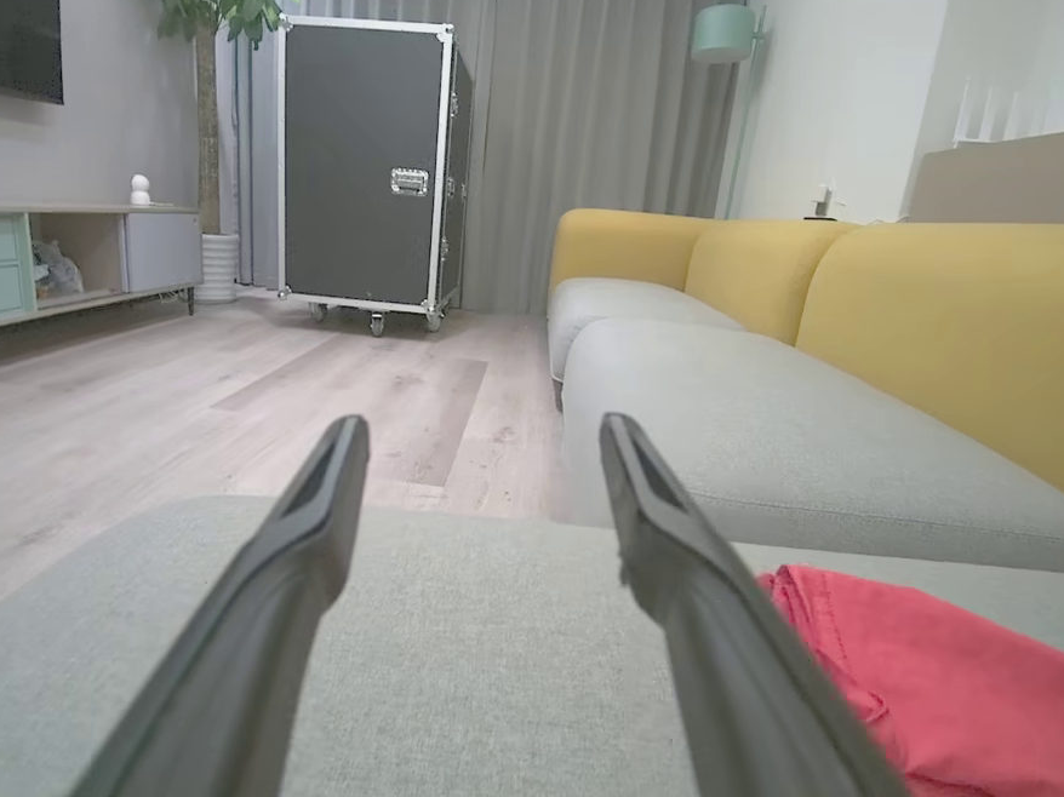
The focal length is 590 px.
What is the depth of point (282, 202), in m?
2.561
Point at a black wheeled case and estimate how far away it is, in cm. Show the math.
Position in the image: (362, 160)
Endpoints: (364, 310), (376, 20)
Apparent span = √((376 - 364)² + (310 - 20)²) = 290 px
Actual span ≈ 117.0 cm
Depth = focal length × actual span / apparent span = 590 × 117.0 / 290 = 238.0 cm
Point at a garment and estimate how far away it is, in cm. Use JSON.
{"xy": [977, 688], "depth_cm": 23.3}
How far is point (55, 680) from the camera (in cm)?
27.1
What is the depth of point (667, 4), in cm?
324.6
